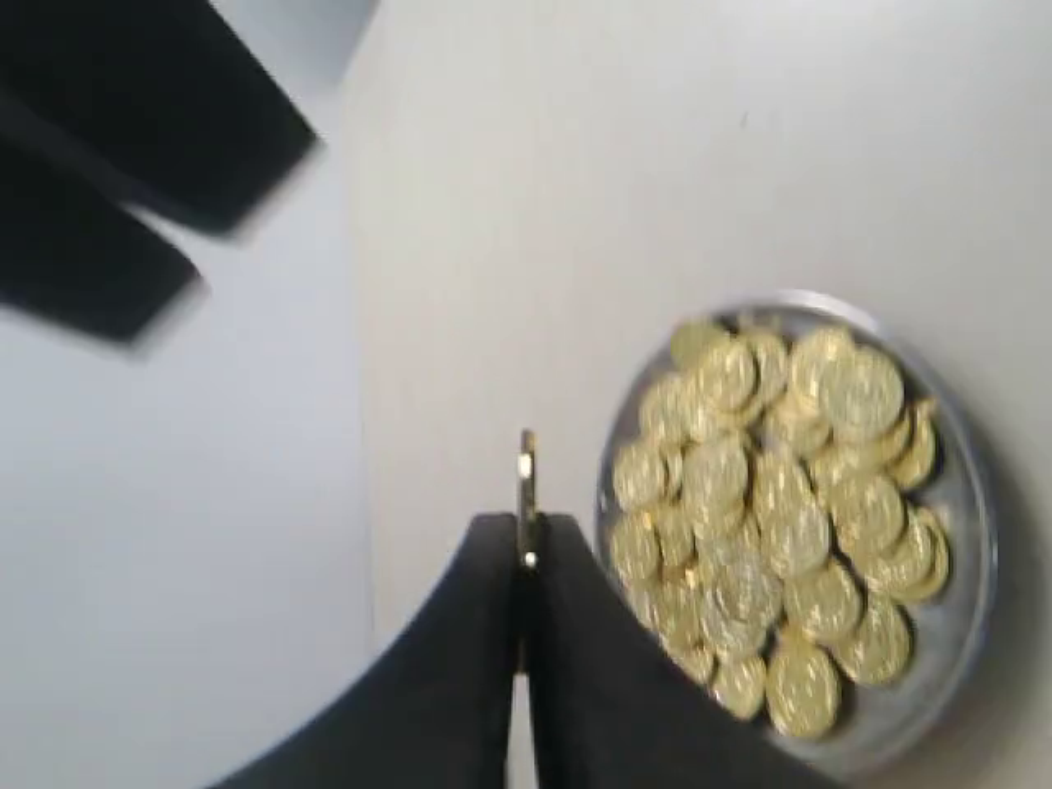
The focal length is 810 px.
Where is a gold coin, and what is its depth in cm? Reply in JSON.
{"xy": [872, 656], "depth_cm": 29.5}
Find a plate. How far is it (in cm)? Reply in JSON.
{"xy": [890, 719], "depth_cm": 28.4}
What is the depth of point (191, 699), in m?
0.575
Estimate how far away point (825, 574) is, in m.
0.312
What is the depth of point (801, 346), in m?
0.334
